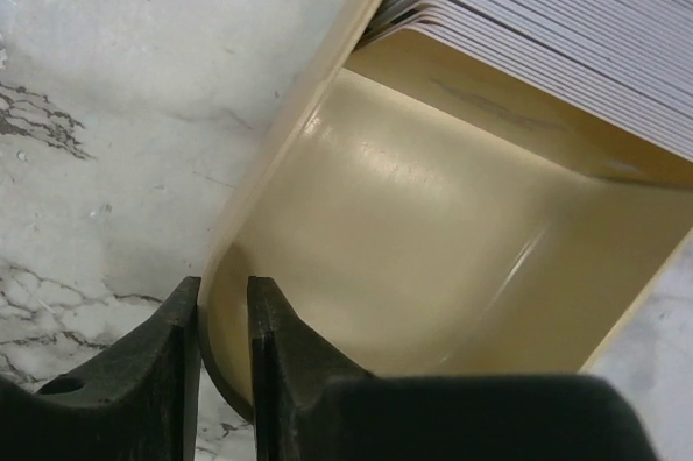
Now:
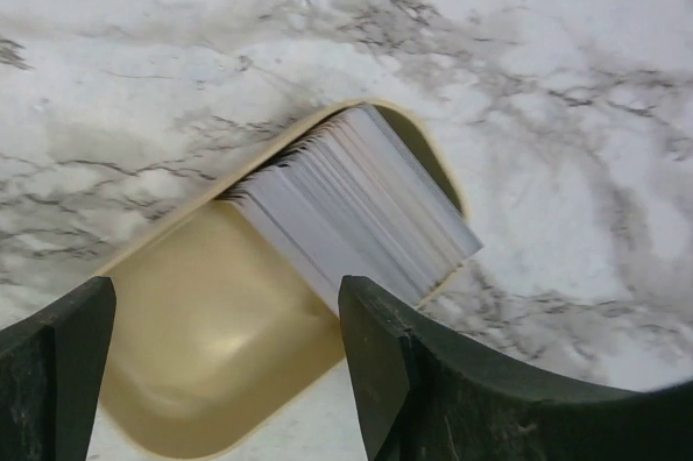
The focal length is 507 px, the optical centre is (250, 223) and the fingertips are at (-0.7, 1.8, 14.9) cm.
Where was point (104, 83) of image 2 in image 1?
[198, 192]
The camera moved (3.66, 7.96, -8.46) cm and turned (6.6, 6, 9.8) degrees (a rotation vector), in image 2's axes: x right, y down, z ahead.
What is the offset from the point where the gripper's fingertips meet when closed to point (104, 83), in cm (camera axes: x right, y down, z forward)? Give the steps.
Same point in image 1: (198, 192)
Lens distortion: small
With the camera's turn undone = (198, 192) rotated by (-6.6, -6, -9.8) degrees = (144, 264)
Shift in y = 264 - 83 = 181 px
Pixels from centre = 264 - 223 = 41 px
Depth = (focal length * move down - pixels from centre * move ahead) / shift = (507 * 7.96 - 41 * (-8.46)) / 181 = (4035.72 - (-346.86)) / 181 = 4382.58 / 181 = 24.2 cm
Right of the camera = (x - centre x) * depth / focal length = (104 - 250) * 24.2 / 507 = -7.0 cm
Down from the camera = (y - centre y) * depth / focal length = (83 - 223) * 24.2 / 507 = -6.7 cm
Offset = (right, down, depth) - fingertips = (-7.0, -6.7, 24.2) - (-0.7, 1.8, 14.9) = (-6.3, -8.5, 9.3) cm
Would closing now pinch that exact spot? no
